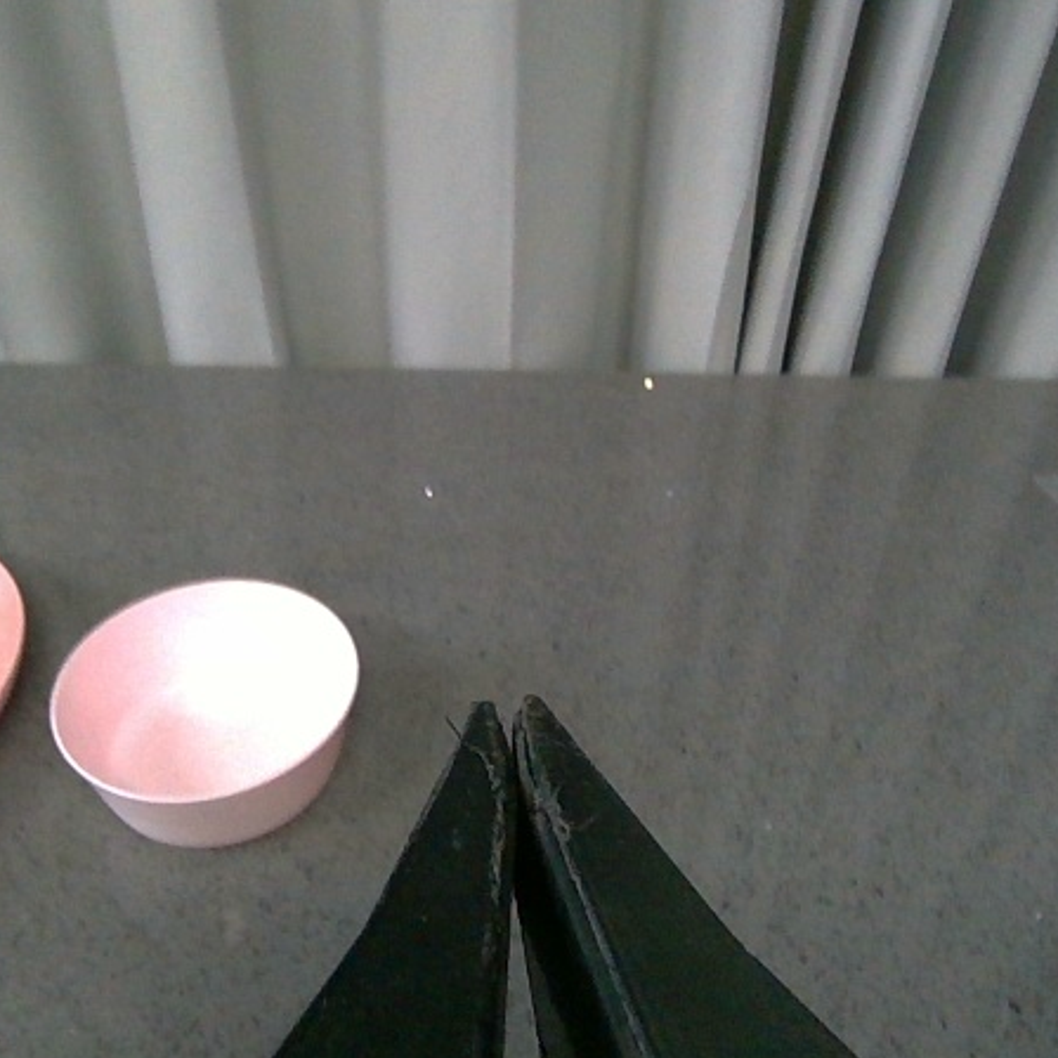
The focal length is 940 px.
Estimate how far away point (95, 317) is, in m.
0.757
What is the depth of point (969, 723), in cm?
41.5
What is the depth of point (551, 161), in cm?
62.7
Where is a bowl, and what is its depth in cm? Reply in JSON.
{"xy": [204, 702], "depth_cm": 42.4}
